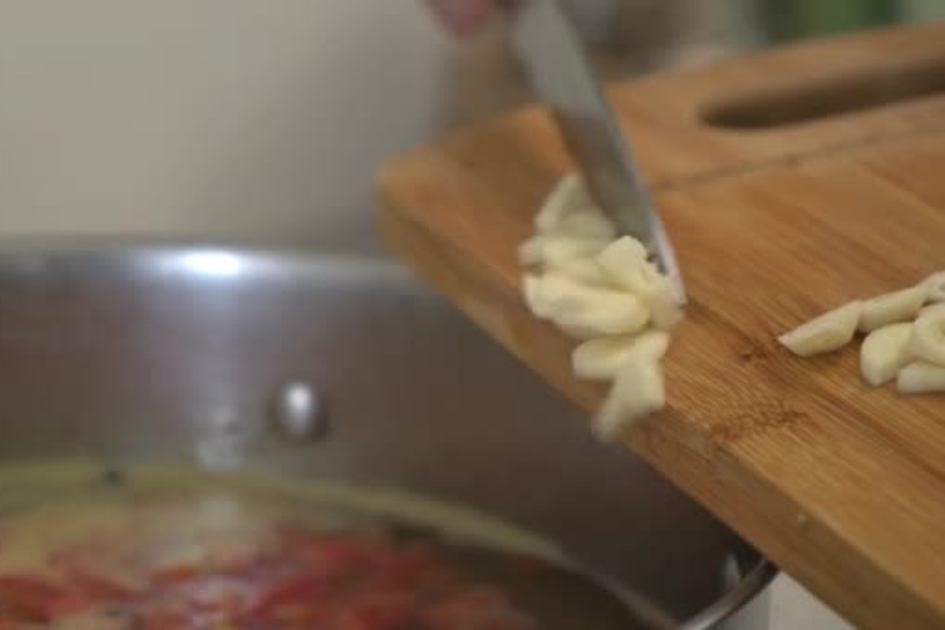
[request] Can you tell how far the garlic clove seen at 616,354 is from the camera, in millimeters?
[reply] 520 millimeters
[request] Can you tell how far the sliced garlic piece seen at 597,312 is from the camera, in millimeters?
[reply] 525 millimeters
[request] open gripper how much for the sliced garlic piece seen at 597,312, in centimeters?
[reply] 1.1 centimeters
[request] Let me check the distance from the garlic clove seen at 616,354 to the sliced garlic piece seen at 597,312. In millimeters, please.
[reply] 12 millimeters
